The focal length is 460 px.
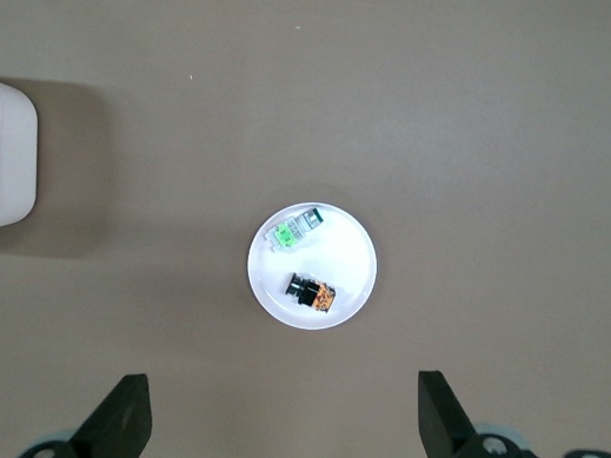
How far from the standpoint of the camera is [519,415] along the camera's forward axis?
68.7cm

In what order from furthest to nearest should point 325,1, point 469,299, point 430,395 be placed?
point 469,299, point 325,1, point 430,395

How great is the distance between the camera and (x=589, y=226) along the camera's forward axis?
0.649 meters

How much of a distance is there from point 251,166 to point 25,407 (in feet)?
1.703

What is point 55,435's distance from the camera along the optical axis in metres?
0.725

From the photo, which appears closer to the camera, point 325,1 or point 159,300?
point 325,1

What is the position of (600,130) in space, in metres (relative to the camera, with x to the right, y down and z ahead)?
(0.421, -0.141, 0.632)

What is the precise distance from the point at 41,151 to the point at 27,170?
0.048 metres

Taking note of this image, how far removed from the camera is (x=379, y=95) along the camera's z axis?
640 millimetres

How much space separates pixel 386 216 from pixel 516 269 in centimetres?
20.6

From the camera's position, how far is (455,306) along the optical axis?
2.205ft

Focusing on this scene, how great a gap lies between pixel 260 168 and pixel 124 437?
549 millimetres

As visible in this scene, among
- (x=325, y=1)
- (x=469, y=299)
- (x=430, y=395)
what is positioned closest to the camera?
(x=430, y=395)

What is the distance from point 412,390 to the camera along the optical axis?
69.0 cm

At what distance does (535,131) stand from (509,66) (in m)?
0.099

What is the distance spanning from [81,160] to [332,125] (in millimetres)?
372

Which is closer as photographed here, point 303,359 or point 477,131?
point 477,131

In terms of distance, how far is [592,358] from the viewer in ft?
2.203

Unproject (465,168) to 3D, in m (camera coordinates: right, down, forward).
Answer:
(0.230, -0.086, 0.647)

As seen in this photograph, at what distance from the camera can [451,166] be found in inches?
25.49

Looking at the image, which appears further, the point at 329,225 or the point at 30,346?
the point at 30,346

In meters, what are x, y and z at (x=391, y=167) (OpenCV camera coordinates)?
(0.124, -0.088, 0.652)

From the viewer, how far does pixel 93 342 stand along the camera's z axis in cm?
70.3
